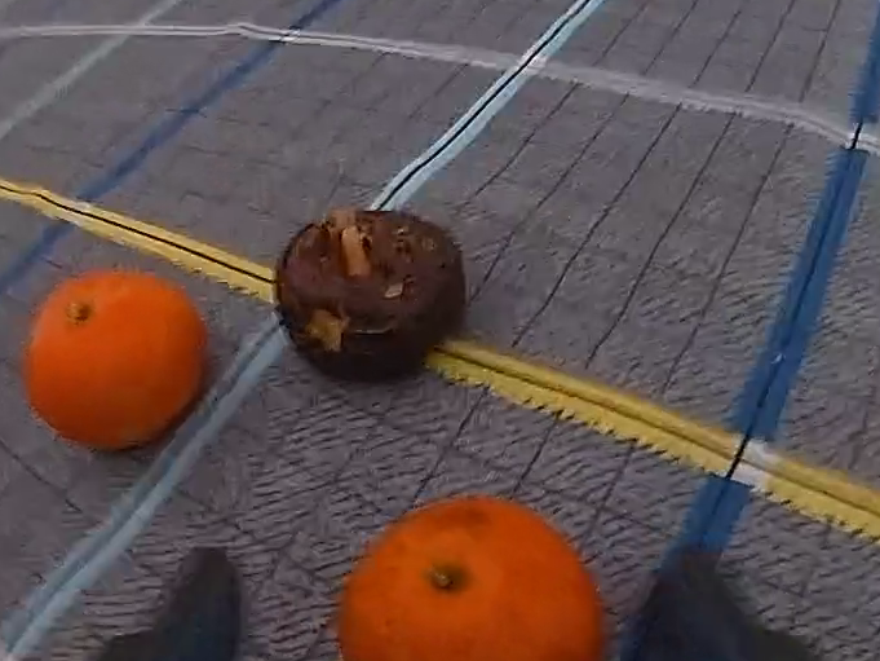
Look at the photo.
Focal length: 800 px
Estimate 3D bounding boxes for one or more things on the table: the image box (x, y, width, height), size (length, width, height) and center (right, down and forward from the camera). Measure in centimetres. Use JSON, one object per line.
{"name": "dark brown mangosteen", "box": [275, 208, 191, 174], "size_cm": [3.6, 2.5, 2.6], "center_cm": [-1.3, -0.5, 15.8]}

